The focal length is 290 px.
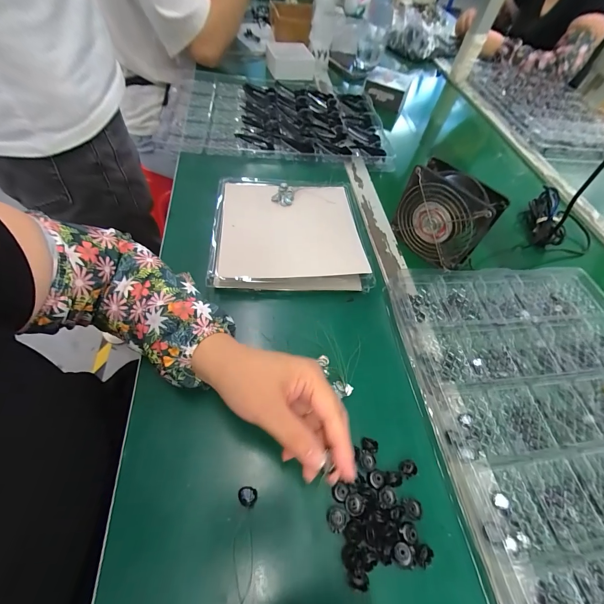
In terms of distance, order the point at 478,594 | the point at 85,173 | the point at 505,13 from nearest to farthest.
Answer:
1. the point at 478,594
2. the point at 85,173
3. the point at 505,13

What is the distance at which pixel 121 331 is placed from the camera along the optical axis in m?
0.275

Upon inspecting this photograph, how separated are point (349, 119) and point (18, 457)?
82.1 cm

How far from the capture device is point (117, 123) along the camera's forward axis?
47.6 cm

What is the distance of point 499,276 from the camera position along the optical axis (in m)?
0.410

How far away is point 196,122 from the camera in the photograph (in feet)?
1.931

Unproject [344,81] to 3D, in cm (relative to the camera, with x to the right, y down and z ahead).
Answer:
(13.6, -70.0, 92.8)

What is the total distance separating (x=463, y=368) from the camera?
326 millimetres

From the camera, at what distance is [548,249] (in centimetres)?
50.2

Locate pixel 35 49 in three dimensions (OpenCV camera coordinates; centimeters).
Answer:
(-31.7, -30.0, 34.7)

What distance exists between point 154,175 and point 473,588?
1.193 m

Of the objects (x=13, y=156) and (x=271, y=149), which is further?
(x=271, y=149)

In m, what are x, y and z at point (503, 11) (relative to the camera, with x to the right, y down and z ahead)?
(0.955, -1.380, 1.387)

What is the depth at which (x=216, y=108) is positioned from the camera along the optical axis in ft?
2.116

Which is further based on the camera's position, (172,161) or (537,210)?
(172,161)

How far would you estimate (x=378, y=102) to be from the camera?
776 mm

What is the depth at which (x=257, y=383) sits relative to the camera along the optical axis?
0.212 meters

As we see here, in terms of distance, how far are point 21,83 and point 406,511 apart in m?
0.622

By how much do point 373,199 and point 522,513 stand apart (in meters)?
0.447

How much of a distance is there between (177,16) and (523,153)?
88.4 cm

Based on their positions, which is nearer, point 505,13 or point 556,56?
point 556,56

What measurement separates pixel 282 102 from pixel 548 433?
757 millimetres

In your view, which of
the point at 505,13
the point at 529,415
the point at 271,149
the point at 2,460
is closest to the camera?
the point at 529,415
